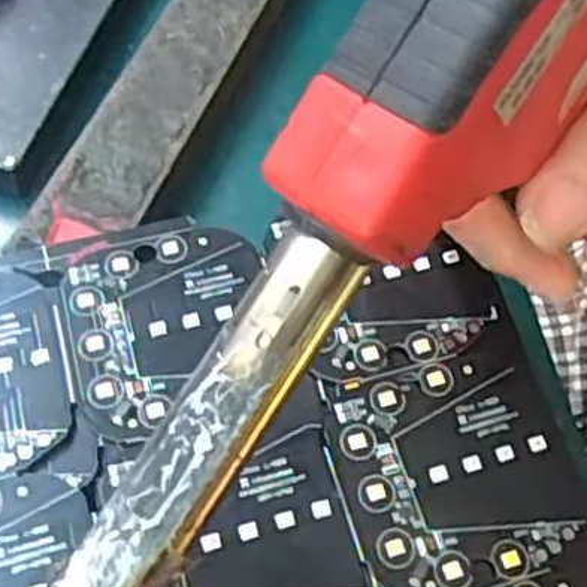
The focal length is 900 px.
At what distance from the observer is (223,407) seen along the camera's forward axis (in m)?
0.161

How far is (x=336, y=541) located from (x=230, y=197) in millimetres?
131

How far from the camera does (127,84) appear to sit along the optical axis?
29.2cm

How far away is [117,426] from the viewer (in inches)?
8.44

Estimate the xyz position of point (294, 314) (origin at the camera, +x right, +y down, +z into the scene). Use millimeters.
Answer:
(0, 4, 160)

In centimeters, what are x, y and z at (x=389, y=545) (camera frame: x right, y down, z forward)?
(2.1, 5.6, 20.5)

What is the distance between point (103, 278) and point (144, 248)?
1.4 centimetres

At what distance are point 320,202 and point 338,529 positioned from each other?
0.288 ft

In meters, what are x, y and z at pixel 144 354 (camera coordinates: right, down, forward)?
(-0.037, 0.015, 0.223)

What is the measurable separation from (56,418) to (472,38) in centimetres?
13.2

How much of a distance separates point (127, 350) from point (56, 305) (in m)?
0.022

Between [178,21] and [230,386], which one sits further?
[178,21]

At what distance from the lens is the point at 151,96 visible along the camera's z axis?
291 millimetres

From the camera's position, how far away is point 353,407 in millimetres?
220

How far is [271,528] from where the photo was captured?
0.205 metres

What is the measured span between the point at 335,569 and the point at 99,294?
0.290 feet

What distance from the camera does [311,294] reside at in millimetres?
160

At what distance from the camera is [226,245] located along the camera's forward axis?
0.240 m

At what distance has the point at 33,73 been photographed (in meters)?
0.295
